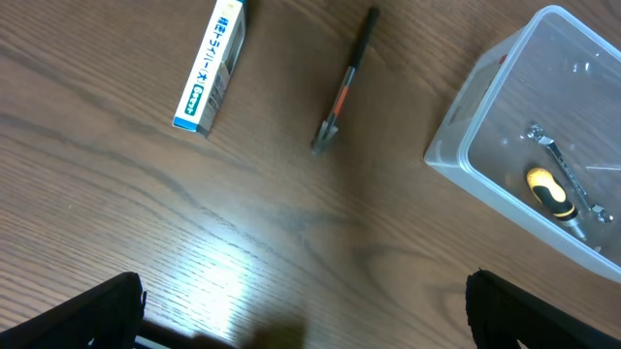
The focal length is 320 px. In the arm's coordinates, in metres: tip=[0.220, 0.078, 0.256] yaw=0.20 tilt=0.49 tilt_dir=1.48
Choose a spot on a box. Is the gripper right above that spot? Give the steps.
Box: at (225, 33)
Where the gripper would land: (275, 207)
Gap right in the picture ≈ -0.049 m
Gap up in the picture ≈ 0.161 m
Picture right, in the arm's axes = (cos(yaw), sin(yaw)) = (cos(0.20), sin(0.20)) = (0.980, 0.199)
Picture up, in the arm's axes = (-sin(yaw), cos(yaw)) = (-0.199, 0.980)
Move = gap right * picture right + gap up * picture up = -0.049 * (0.980, 0.199) + 0.161 * (-0.199, 0.980) = (-0.080, 0.148) m
Goal = tip + move = (0.220, 0.078) + (-0.080, 0.148) = (0.140, 0.226) m
Distance to move = sqrt((-0.080)^2 + 0.148^2) = 0.168 m
Lined up (within 0.02 m)? 0.168 >= 0.02, so no
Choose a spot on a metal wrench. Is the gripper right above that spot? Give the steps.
Metal wrench: at (536, 134)
Where the gripper would land: (275, 207)
Gap right in the picture ≈ 0.334 m
Gap up in the picture ≈ 0.093 m
Picture right, in the arm's axes = (cos(yaw), sin(yaw)) = (cos(0.20), sin(0.20)) = (0.980, 0.199)
Picture up, in the arm's axes = (-sin(yaw), cos(yaw)) = (-0.199, 0.980)
Move = gap right * picture right + gap up * picture up = 0.334 * (0.980, 0.199) + 0.093 * (-0.199, 0.980) = (0.309, 0.158) m
Goal = tip + move = (0.220, 0.078) + (0.309, 0.158) = (0.529, 0.236) m
Distance to move = sqrt(0.309^2 + 0.158^2) = 0.347 m
Lined up (within 0.02 m)? 0.347 >= 0.02, so no
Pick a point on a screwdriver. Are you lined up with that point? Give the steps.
Screwdriver: at (546, 188)
Where the gripper would land: (275, 207)
Gap right in the picture ≈ 0.328 m
Gap up in the picture ≈ 0.023 m
Picture right, in the arm's axes = (cos(yaw), sin(yaw)) = (cos(0.20), sin(0.20)) = (0.980, 0.199)
Picture up, in the arm's axes = (-sin(yaw), cos(yaw)) = (-0.199, 0.980)
Move = gap right * picture right + gap up * picture up = 0.328 * (0.980, 0.199) + 0.023 * (-0.199, 0.980) = (0.317, 0.088) m
Goal = tip + move = (0.220, 0.078) + (0.317, 0.088) = (0.537, 0.166) m
Distance to move = sqrt(0.317^2 + 0.088^2) = 0.329 m
Lined up (within 0.02 m)? 0.329 >= 0.02, so no
